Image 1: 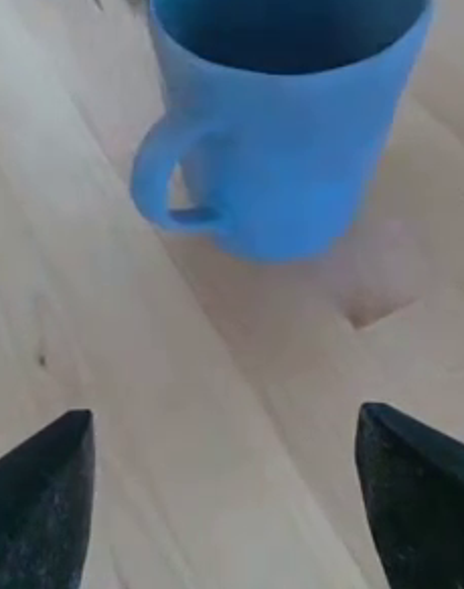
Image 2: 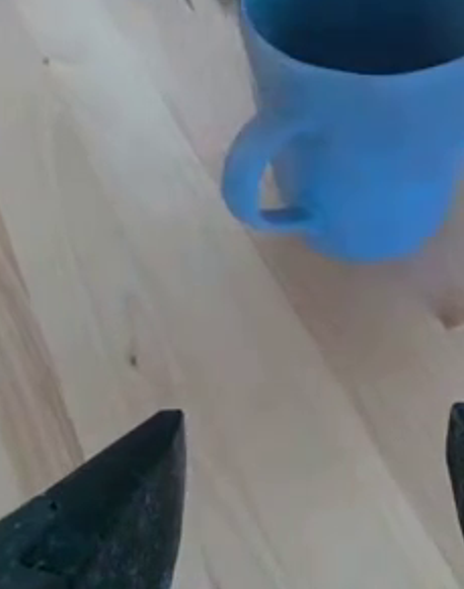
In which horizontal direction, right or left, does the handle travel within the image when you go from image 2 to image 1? left
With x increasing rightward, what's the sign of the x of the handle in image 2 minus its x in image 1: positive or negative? positive
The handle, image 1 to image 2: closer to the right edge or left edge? right edge
